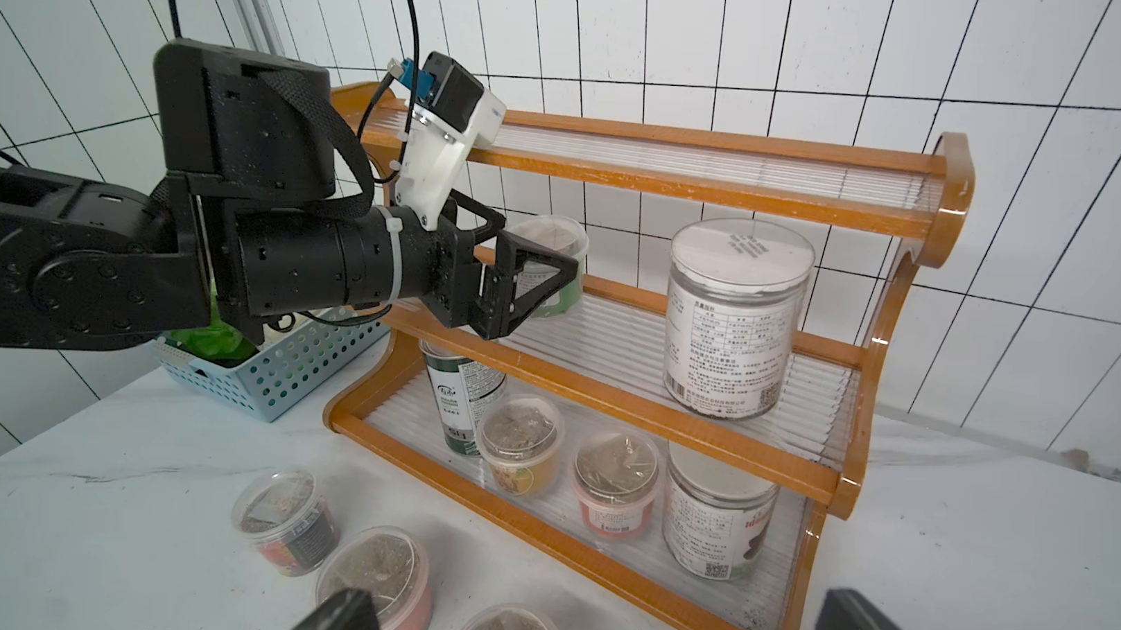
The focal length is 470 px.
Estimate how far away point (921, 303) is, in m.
0.49
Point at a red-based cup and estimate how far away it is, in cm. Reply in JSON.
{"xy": [616, 487], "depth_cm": 37.1}
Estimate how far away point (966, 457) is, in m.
0.48
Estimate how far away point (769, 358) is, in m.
0.28
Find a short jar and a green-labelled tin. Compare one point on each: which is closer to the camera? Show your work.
Short jar: pixel (718, 522), depth: about 33.3 cm
Green-labelled tin: pixel (465, 392), depth: about 43.4 cm
Depths: 33.3 < 43.4
Closer to the camera: short jar
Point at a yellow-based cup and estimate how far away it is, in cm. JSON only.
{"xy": [518, 452], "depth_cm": 40.8}
